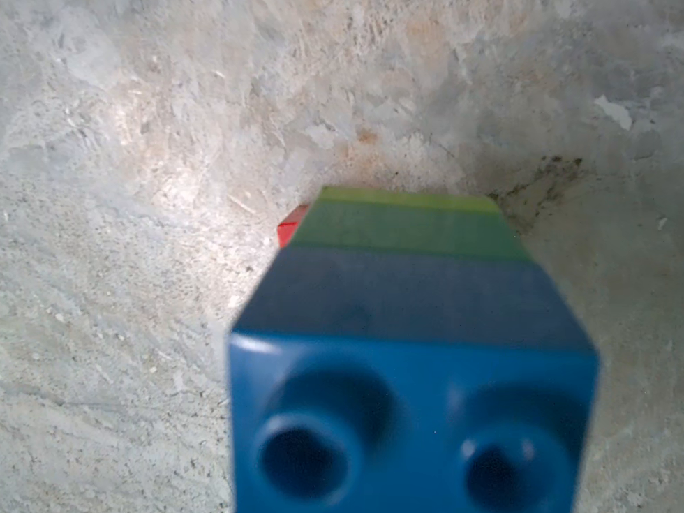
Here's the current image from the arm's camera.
- Estimate how far from the lens pixel (82,15) is. I need it in centimeters.
- 12.3 centimeters
- How far is pixel (82,15) located from pixel (655,191)? I need it in centimeters.
- 15.7 centimeters
- Please verify whether the lens is less than 30 centimeters from pixel (454,87). Yes or no?
- yes
- How far away does pixel (675,377) sit from the point where this was shot? I need it in centimeters.
- 13.4 centimeters
